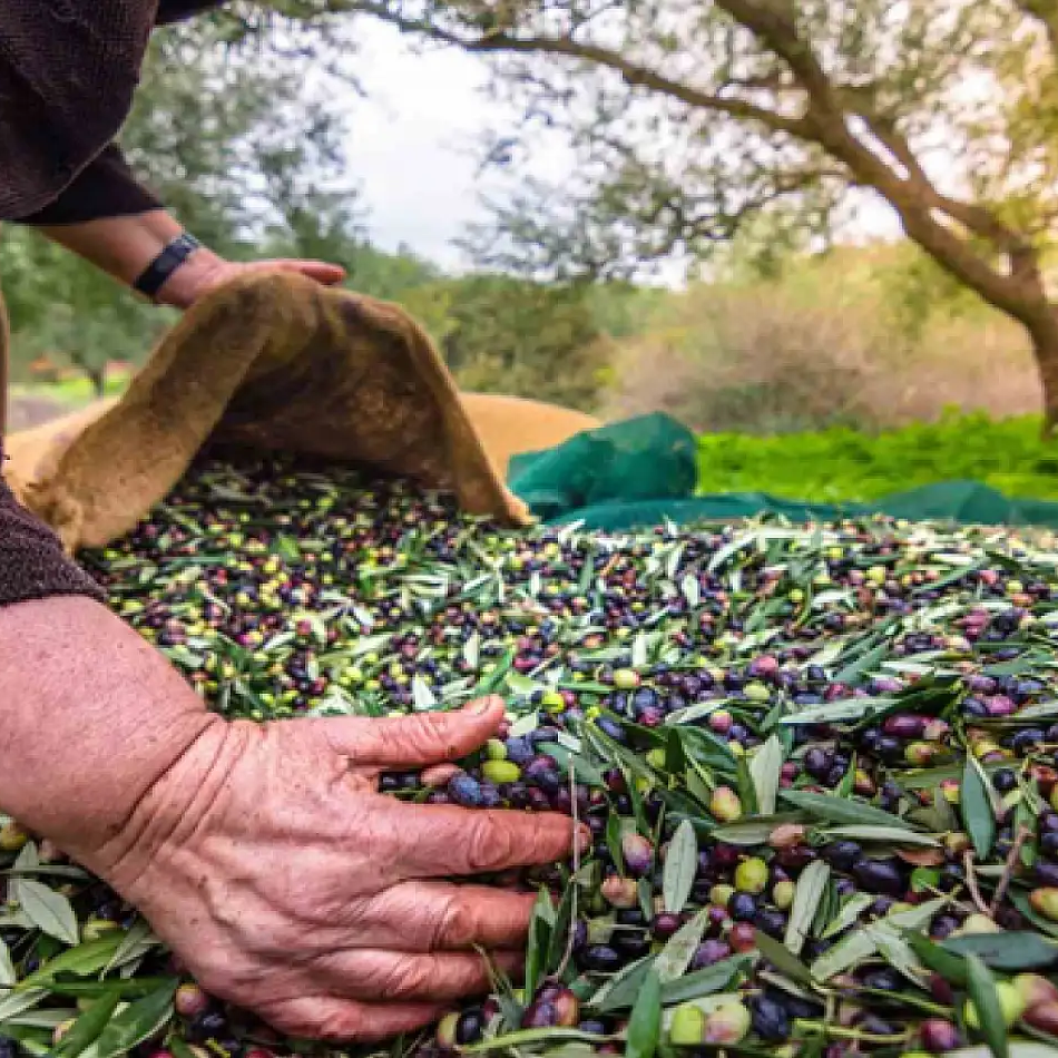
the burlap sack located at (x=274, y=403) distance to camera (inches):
35
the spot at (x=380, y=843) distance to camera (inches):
15
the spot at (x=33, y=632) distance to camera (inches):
15
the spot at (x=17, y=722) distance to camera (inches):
14
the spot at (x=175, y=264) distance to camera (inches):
33
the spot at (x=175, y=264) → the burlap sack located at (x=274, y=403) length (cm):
14
